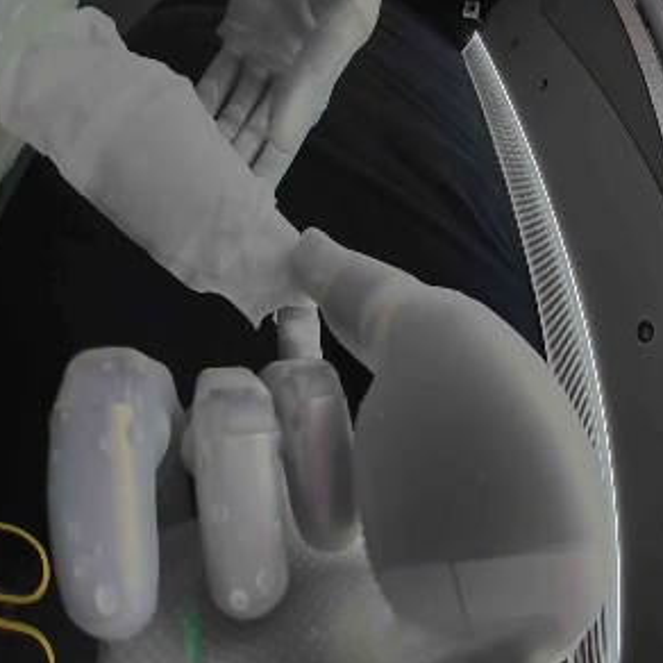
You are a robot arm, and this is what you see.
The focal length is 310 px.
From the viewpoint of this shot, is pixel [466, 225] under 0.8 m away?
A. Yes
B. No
B
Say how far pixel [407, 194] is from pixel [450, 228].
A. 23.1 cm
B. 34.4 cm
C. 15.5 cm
A
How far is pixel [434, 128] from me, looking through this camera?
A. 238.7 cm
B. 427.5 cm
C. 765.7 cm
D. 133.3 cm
D
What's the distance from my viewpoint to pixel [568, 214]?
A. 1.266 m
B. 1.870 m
A
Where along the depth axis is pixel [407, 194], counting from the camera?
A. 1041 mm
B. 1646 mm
A
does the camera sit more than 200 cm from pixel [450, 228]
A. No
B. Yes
A
